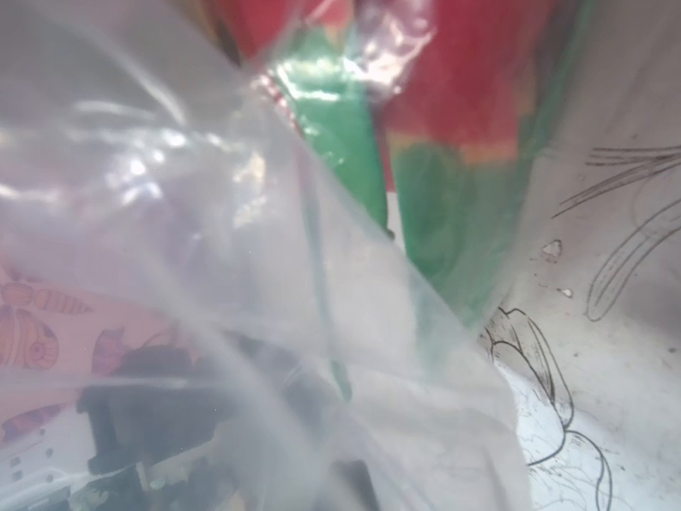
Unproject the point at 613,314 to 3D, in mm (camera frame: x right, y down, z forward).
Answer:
(84, 17, 112)

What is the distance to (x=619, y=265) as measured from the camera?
0.109m

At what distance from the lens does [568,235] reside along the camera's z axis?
0.119 m

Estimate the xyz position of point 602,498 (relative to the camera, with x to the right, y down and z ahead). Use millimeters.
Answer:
(92, 79, 123)

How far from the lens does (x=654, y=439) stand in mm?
108

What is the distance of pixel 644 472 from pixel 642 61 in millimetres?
112

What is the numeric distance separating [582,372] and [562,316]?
1.8cm

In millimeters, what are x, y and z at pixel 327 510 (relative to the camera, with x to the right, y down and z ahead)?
(-3, 50, 74)

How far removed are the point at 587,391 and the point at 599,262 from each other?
0.139 ft

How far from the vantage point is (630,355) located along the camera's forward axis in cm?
11.0

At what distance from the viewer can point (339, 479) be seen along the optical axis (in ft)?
0.273

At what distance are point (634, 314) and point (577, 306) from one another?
0.052 ft

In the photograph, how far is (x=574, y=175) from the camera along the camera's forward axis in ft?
0.375

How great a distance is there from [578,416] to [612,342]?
3.0cm

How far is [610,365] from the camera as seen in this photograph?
0.114m

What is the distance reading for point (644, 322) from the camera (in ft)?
0.345

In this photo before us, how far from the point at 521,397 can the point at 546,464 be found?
25 mm

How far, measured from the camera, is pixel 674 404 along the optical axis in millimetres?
102
